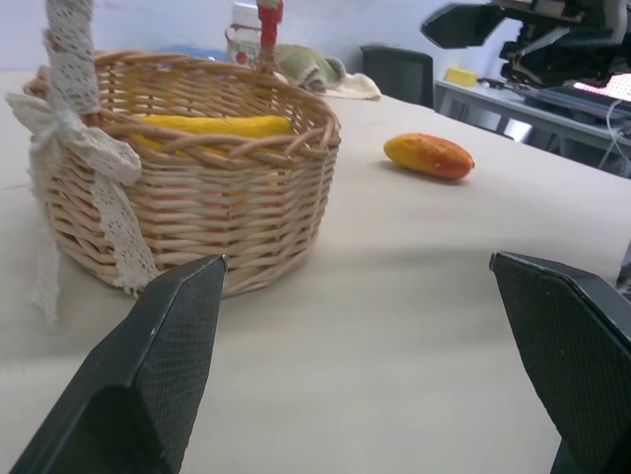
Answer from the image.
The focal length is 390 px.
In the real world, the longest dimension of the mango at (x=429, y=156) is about 0.110 m.
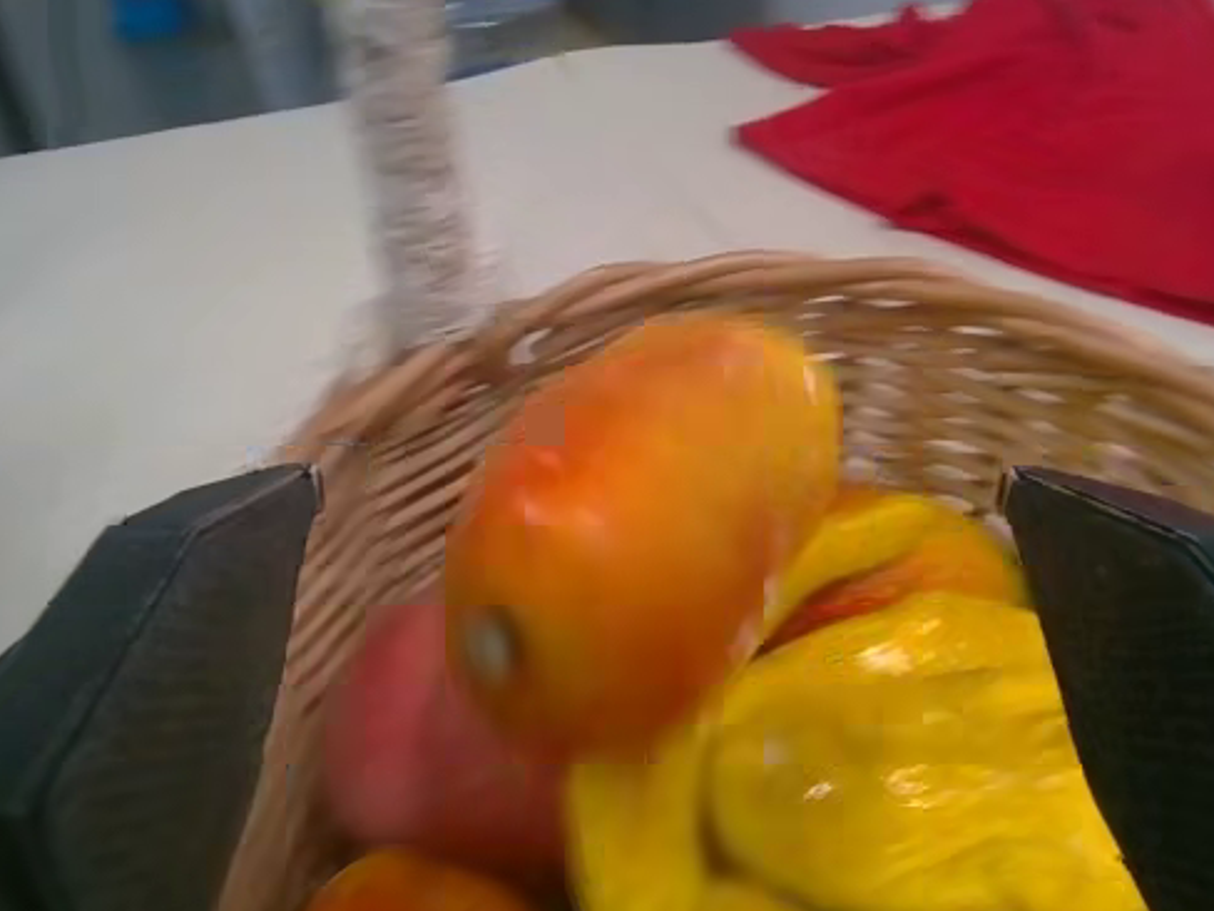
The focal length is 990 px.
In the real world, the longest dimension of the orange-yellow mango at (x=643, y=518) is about 0.063 m.
